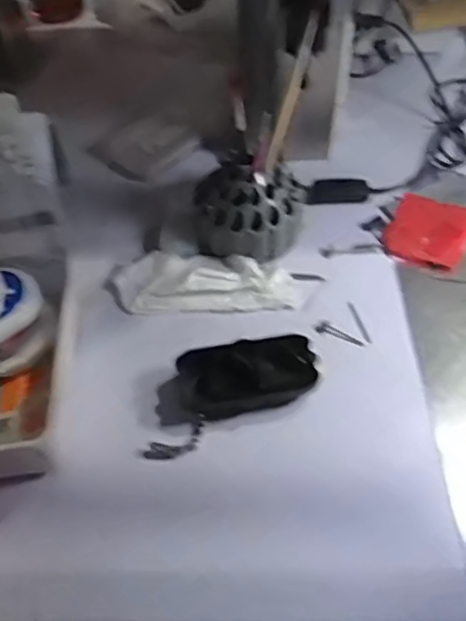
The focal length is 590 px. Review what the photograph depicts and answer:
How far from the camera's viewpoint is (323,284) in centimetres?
53.5

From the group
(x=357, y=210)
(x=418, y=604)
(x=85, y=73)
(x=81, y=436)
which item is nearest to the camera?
(x=418, y=604)

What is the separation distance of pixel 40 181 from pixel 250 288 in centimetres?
20.2

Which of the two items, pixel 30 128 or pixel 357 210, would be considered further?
pixel 357 210

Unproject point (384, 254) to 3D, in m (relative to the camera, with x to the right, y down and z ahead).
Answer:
(0.141, -0.053, 0.554)

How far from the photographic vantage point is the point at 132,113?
681mm

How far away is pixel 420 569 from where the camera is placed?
39.7cm

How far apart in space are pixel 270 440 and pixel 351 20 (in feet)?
1.21

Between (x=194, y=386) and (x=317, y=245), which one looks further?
(x=317, y=245)

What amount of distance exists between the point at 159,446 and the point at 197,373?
63 mm

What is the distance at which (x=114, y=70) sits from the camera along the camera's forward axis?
715 millimetres

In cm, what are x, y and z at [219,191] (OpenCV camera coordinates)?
(-1.2, -10.6, 51.8)

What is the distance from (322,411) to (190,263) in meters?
0.19

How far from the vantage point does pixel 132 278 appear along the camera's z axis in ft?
1.77

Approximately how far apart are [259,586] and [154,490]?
97 mm

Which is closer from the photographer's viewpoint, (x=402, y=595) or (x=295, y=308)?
(x=402, y=595)

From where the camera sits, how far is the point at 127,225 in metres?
0.59

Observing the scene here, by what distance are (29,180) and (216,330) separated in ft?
0.65

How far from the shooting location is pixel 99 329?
0.51 m

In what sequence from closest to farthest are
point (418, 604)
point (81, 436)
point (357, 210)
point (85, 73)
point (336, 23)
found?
1. point (418, 604)
2. point (81, 436)
3. point (336, 23)
4. point (357, 210)
5. point (85, 73)

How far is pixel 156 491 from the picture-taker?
43.0 centimetres

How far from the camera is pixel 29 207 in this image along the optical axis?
44.2 cm

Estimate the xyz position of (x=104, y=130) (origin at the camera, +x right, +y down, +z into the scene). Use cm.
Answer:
(-15.2, -21.3, 68.1)
